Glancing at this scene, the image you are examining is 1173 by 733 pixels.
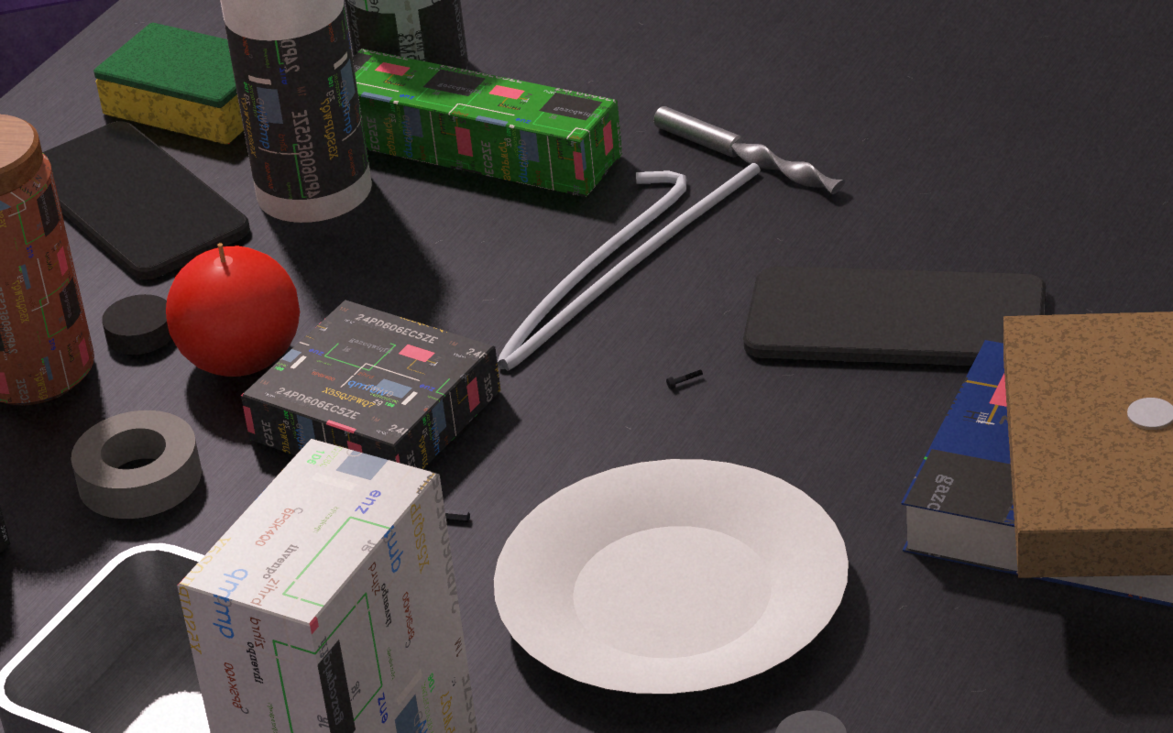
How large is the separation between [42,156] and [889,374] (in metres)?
0.431

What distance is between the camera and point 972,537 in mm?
1349

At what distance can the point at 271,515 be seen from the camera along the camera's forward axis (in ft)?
3.797

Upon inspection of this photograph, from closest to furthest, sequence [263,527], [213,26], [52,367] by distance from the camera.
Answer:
[263,527] → [52,367] → [213,26]

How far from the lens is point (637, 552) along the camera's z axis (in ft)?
4.523

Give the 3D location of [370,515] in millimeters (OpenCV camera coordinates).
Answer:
(-83, 58, 1152)

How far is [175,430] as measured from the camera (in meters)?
1.458

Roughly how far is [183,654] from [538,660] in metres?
0.167

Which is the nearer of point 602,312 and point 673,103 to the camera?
point 602,312

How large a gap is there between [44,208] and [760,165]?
40.0cm

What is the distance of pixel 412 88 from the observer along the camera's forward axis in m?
1.660

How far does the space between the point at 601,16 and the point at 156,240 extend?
1.069ft

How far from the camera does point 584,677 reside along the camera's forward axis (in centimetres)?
129.7

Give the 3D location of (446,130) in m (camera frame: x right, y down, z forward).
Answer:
(-0.077, -0.130, 1.644)

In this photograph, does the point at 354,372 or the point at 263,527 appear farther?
the point at 354,372

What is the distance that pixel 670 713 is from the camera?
1297mm

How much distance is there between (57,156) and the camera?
1.690m
